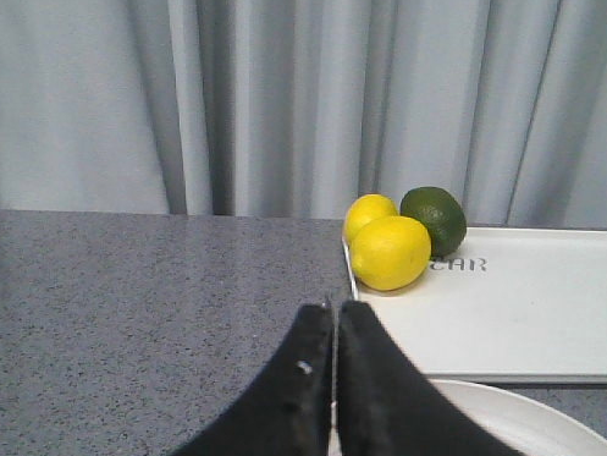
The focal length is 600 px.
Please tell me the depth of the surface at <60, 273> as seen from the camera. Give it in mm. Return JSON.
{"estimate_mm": 580}
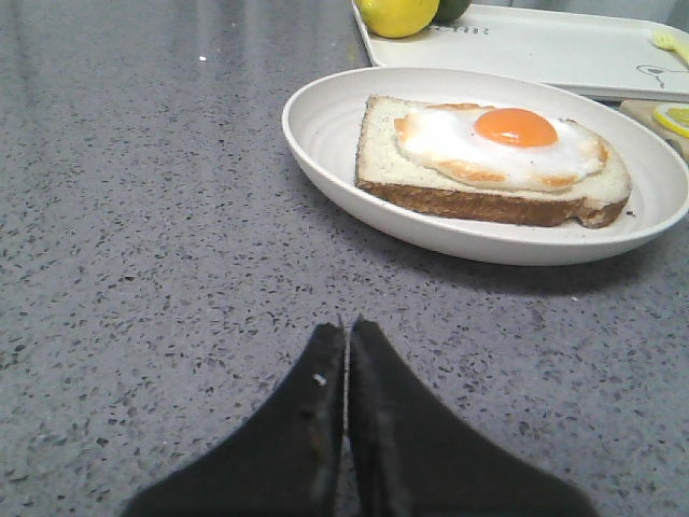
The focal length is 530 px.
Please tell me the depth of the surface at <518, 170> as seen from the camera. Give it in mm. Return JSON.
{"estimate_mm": 248}
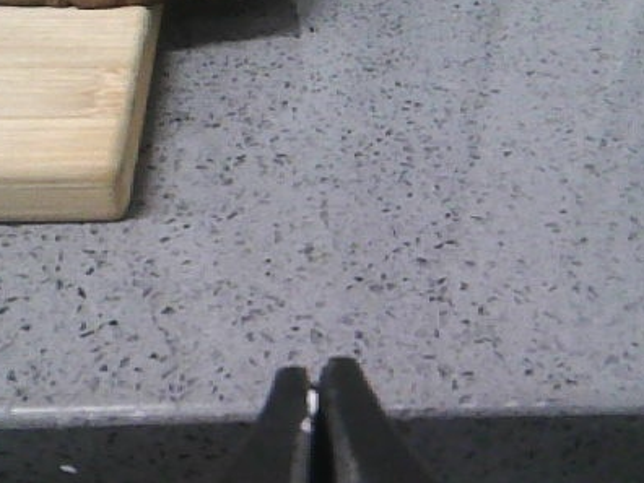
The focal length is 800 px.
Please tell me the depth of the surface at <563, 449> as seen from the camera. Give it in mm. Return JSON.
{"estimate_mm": 159}
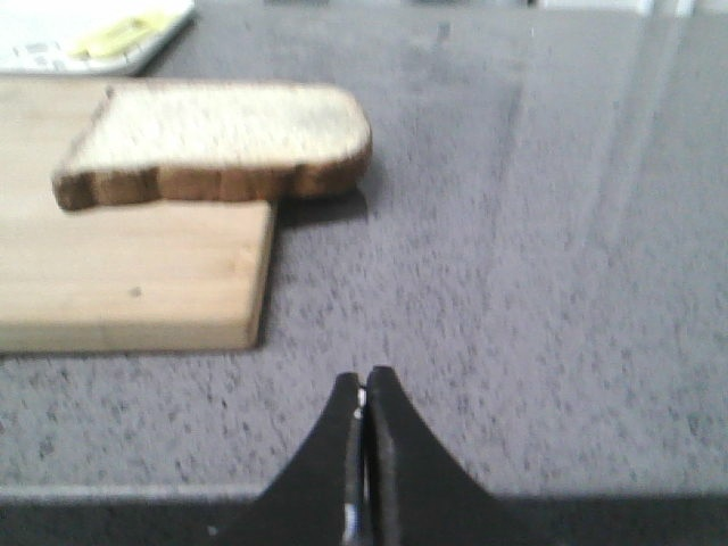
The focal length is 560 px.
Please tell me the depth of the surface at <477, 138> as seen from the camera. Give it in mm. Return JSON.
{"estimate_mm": 364}
